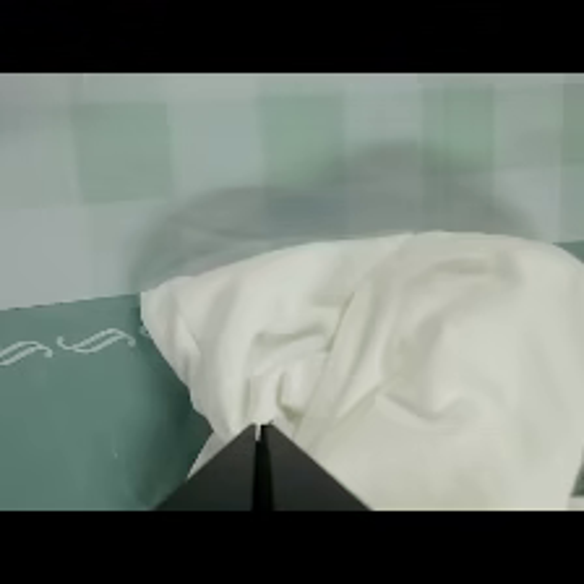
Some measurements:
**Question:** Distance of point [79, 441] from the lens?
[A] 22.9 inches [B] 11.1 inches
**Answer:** B

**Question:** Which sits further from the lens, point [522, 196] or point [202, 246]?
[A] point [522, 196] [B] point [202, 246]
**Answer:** A

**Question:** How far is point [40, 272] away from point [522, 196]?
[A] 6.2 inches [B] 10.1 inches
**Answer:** B

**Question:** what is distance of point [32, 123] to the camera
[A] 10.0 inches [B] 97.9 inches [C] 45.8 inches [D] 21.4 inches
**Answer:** A

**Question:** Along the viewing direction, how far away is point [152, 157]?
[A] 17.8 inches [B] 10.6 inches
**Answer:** B

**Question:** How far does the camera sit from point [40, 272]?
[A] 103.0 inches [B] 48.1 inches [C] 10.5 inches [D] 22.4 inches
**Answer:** C

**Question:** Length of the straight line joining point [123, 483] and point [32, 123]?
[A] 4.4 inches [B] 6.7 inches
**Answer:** B

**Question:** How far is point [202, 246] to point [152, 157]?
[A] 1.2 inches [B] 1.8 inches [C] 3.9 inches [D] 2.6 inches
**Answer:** B

